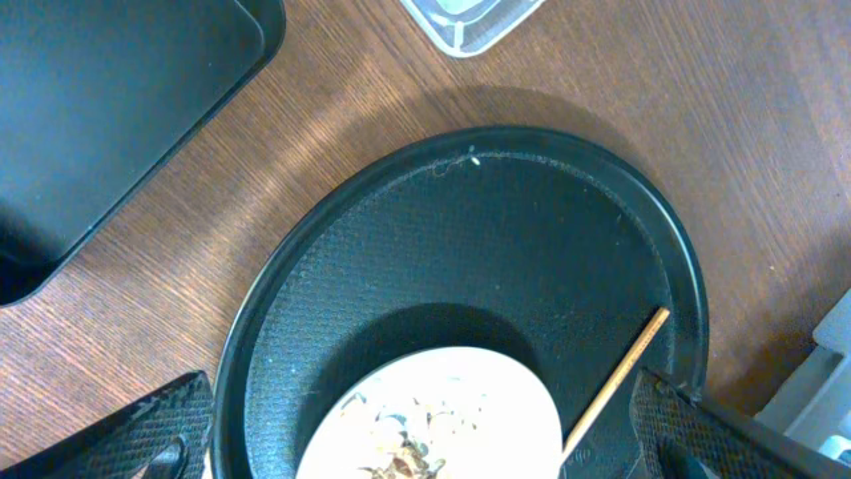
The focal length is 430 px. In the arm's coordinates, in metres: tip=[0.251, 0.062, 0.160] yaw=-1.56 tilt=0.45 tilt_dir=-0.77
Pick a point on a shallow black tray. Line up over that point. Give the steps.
Shallow black tray: at (497, 244)
Going straight down, the gripper lands at: (332, 256)
Gap right in the picture ≈ 0.109 m
Gap up in the picture ≈ 0.004 m
Picture right, in the arm's axes = (cos(yaw), sin(yaw)) = (cos(-1.56), sin(-1.56)) = (0.011, -1.000)
Picture up, in the arm's axes = (-sin(yaw), cos(yaw)) = (1.000, 0.011)
Move = gap right × picture right + gap up × picture up = 0.109 × (0.011, -1.000) + 0.004 × (1.000, 0.011) = (0.005, -0.109) m
Target = tip + move = (0.251, 0.062) + (0.005, -0.109) = (0.256, -0.047) m
Length of the move = √(0.005² + (-0.109)²) = 0.109 m
Lined up to begin with (within 0.02 m)? 0.109 ≥ 0.02, so no
